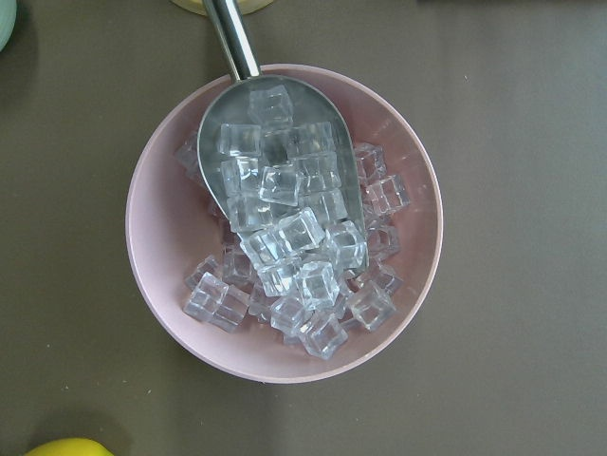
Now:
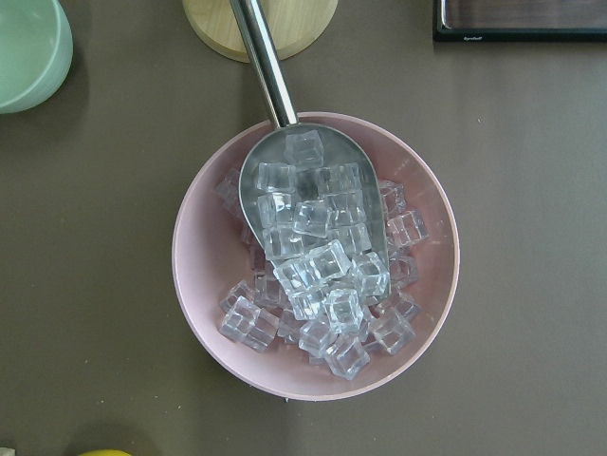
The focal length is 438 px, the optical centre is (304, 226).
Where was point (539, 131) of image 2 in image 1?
[530, 88]
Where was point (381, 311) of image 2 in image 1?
[360, 284]
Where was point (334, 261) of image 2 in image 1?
[305, 231]
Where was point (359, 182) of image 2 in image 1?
[333, 144]
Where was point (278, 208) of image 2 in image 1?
[243, 174]
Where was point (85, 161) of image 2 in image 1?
[37, 130]
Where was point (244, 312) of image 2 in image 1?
[210, 289]
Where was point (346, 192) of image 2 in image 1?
[317, 154]
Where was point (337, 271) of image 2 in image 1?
[309, 242]
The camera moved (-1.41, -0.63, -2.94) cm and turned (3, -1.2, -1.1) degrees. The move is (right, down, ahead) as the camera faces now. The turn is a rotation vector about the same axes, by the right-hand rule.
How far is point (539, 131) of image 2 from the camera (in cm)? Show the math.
In image 1: (530, 88)
Lens distortion: small
Corrected for the turn = (530, 88) rotated by (-3, 1.2, 1.1) degrees = (541, 116)
Disparity in y = 116 - 131 = -15 px
Pixels from centre = 116 - 226 = -110 px
Depth = (focal length · move down - pixels from centre · move ahead) / disparity = (438 · (-0.63) - (-110) · (-2.94)) / (-15) = (-275.94 - 323.4) / (-15) = -599.34 / (-15) = 40.0 cm
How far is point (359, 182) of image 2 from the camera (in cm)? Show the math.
In image 1: (333, 144)
Lens distortion: small
Corrected for the turn = (333, 144) rotated by (-3, 1.2, 1.1) degrees = (343, 168)
Disparity in x = 343 - 359 = -16 px
Pixels from centre = 343 - 304 = 39 px
Depth = (focal length · move right - pixels from centre · move ahead) / disparity = (438 · (-1.41) - 39 · (-2.94)) / (-16) = (-617.58 - (-114.66)) / (-16) = -502.92 / (-16) = 31.4 cm
